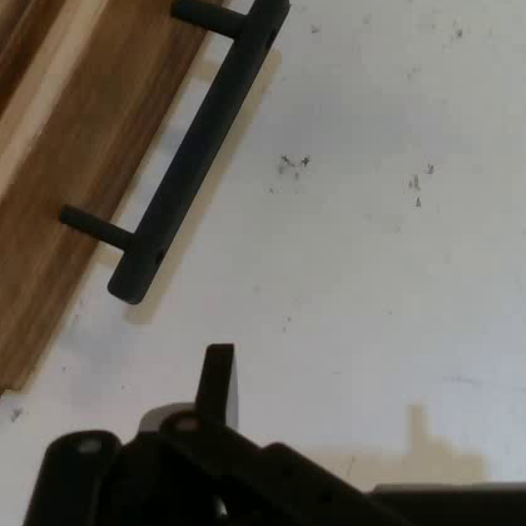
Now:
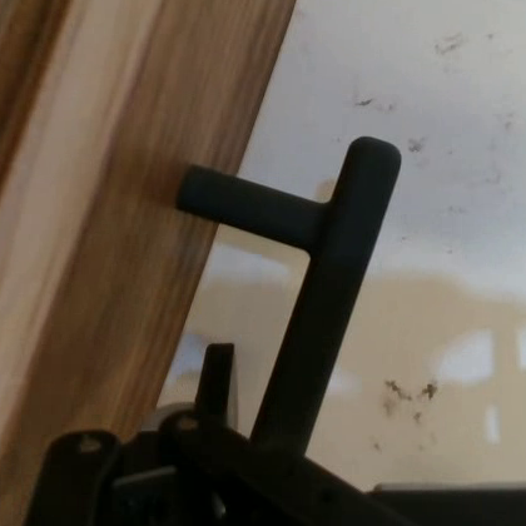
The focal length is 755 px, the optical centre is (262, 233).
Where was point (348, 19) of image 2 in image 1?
out of view
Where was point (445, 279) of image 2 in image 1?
[318, 101]
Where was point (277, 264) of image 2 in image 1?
hidden
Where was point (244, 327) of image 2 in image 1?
hidden
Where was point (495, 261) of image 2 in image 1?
[348, 92]
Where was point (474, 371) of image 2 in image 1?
[327, 150]
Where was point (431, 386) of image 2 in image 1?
[302, 157]
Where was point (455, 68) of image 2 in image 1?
out of view
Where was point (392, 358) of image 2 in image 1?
[282, 142]
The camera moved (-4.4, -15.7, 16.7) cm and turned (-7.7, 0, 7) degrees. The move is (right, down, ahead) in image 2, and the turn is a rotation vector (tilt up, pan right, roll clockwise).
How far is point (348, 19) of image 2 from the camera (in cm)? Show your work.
Same point in image 1: out of view, so can't triangulate
Estimated depth ≈ 28.5 cm
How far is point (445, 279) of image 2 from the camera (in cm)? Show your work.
Same point in image 1: (318, 101)
Lens distortion: small
With the camera's turn undone = (318, 101) rotated by (7.7, 0, -7) degrees = (297, -13)
Parallax in y = -13 − 279 = -292 px
Pixels from centre = -13 − 233 = -246 px
Depth = (focal length × move down − pixels from centre × move ahead) ÷ parallax = (755 × (-15.7) − (-246) × 16.7) ÷ (-292) = (-11853.5 − (-4108.2)) ÷ (-292) = -7745.3 ÷ (-292) = 26.5 cm
